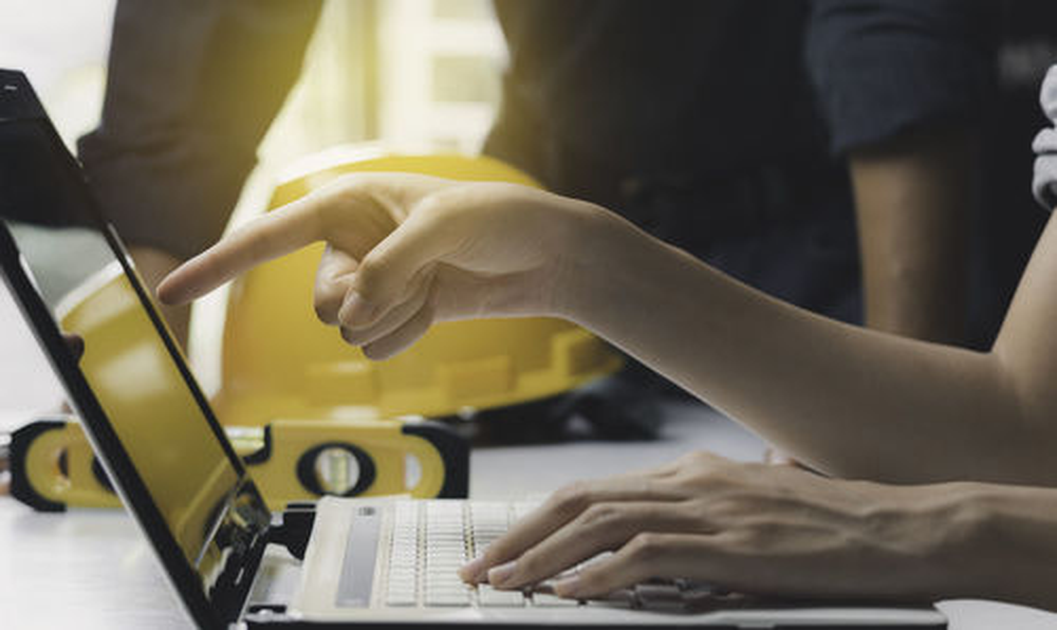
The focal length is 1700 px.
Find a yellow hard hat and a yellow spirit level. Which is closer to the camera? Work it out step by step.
Yellow hard hat: pixel (409, 379), depth: about 100.9 cm
Yellow spirit level: pixel (269, 457), depth: about 81.6 cm
Compare the depths: 81.6 < 100.9
Answer: yellow spirit level
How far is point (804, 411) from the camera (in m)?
0.721
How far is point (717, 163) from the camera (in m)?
1.240
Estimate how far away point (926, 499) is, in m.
0.624
